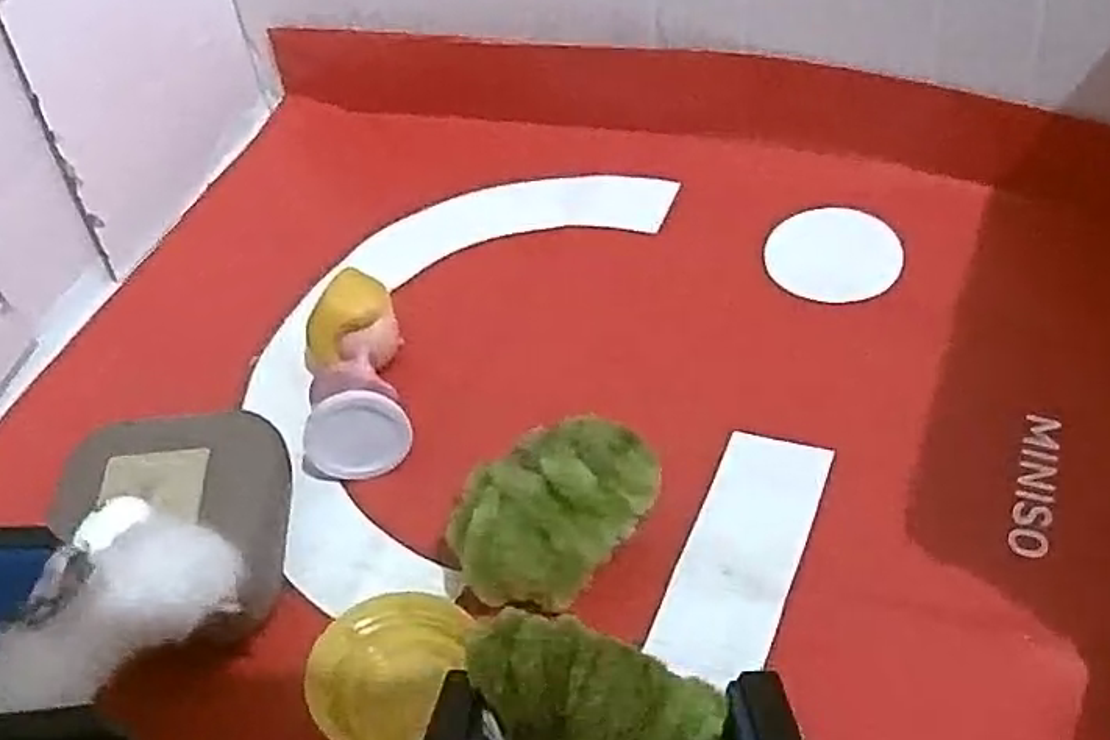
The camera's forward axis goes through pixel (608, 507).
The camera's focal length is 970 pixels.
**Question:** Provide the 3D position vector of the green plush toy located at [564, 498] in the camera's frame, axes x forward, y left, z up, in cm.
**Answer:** [15.3, 0.6, -0.6]

